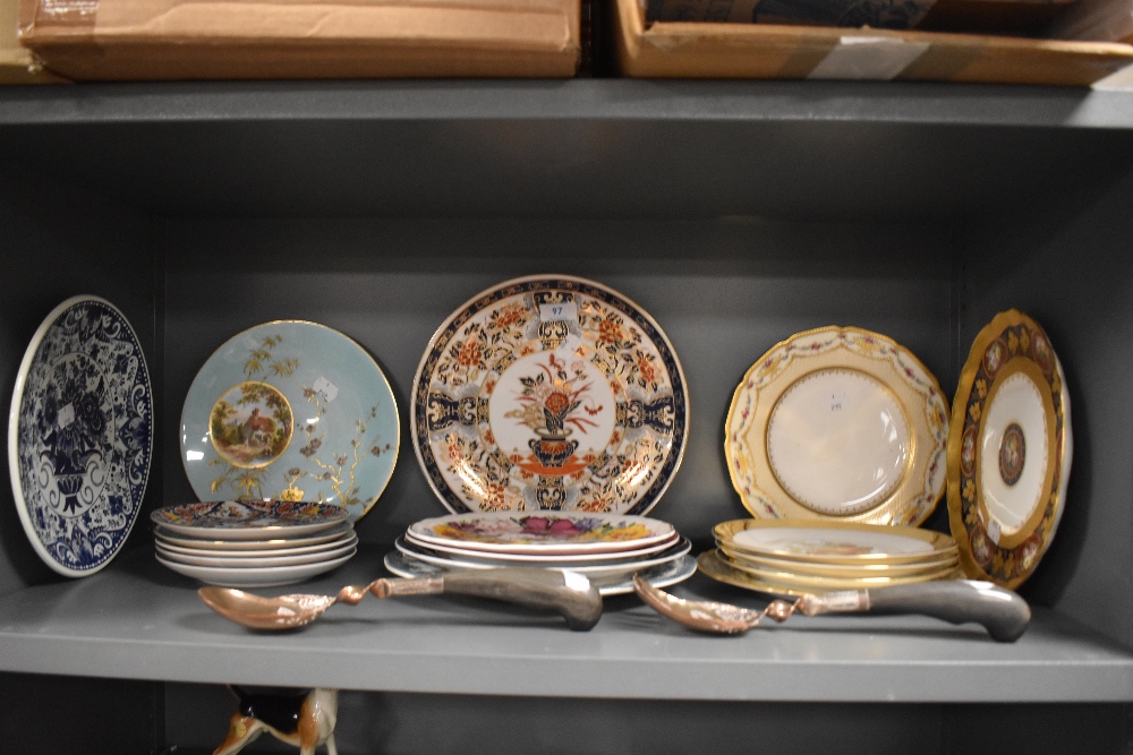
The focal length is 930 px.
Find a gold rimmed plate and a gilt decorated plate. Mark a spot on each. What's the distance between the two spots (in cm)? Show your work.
Gold rimmed plate: pixel (1007, 451), depth ~ 85.1 cm
Gilt decorated plate: pixel (603, 586), depth ~ 79.1 cm
Offset across the image ~ 38.9 cm
Depth offset = 85.1 - 79.1 = 6.0 cm
Straight-line distance = sqrt(offset across the image**2 + depth offset**2) = sqrt(38.9**2 + 6.0**2) = 39.4 cm
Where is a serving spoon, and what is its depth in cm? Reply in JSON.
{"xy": [476, 584], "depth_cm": 75.2}
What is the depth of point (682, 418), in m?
1.000
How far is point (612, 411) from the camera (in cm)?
101.0
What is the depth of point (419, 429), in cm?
100.9
